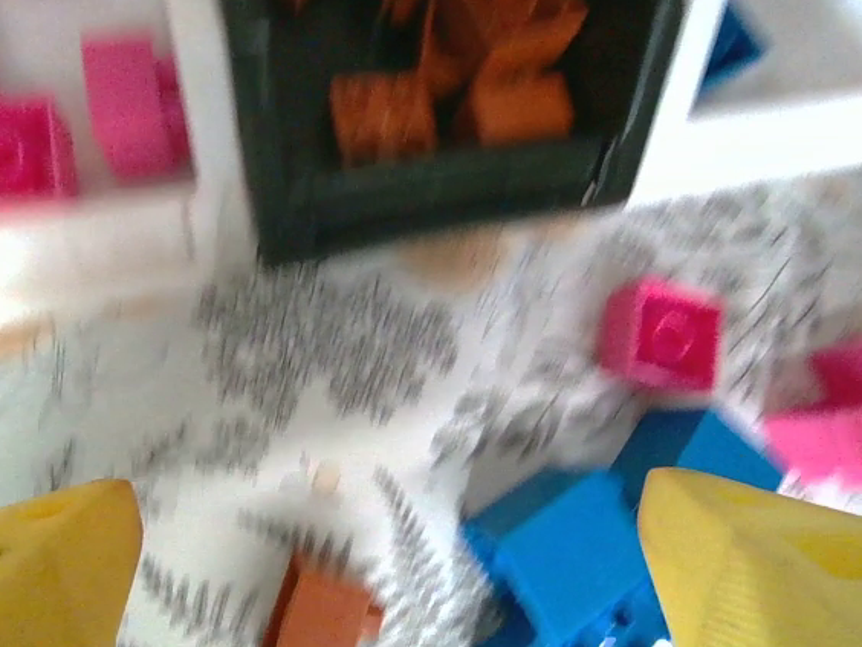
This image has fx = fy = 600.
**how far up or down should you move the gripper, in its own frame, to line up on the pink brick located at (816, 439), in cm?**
down: 6.0cm

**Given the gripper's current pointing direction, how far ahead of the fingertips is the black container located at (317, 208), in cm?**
approximately 8.4cm

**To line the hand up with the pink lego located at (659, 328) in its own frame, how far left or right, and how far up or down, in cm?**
right: 9.0cm / down: 2.5cm

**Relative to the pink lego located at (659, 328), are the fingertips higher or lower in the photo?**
lower

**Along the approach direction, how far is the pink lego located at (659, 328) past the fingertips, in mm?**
approximately 100mm

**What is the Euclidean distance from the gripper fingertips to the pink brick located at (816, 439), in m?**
approximately 0.179m

